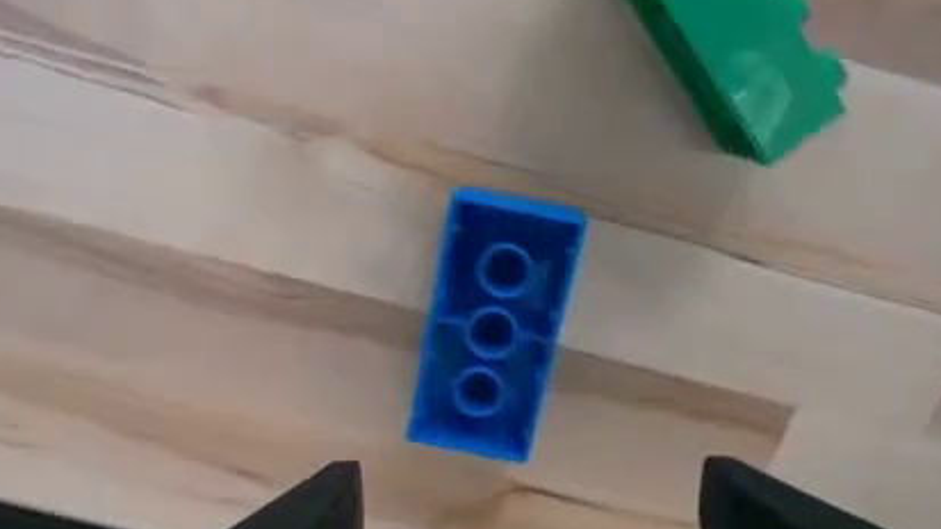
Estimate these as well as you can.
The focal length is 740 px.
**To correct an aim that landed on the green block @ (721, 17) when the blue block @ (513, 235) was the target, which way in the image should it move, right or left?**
left

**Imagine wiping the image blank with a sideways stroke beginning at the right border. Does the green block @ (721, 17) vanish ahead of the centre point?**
yes

